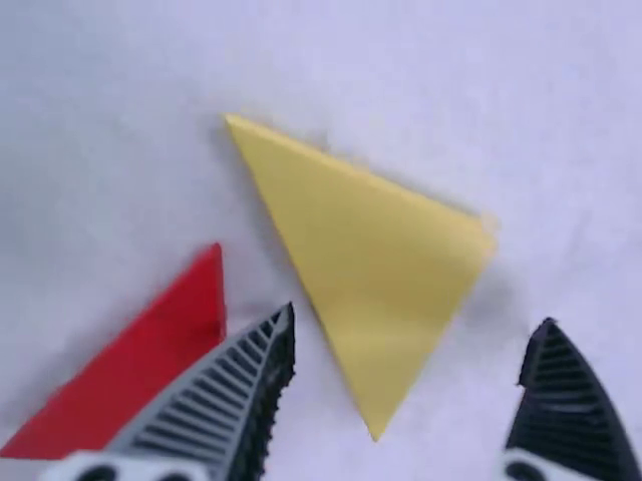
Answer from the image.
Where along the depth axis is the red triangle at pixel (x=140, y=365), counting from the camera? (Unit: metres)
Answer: About 0.124 m from the camera.
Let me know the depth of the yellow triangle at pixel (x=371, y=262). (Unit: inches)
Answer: It's roughly 4.4 in from the lens.
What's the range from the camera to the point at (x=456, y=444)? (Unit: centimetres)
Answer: Roughly 13.8 cm.
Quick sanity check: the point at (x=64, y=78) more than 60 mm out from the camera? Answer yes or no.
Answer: yes
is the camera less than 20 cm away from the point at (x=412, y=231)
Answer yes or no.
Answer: yes
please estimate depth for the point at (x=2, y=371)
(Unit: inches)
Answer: 5.1 in, roughly.
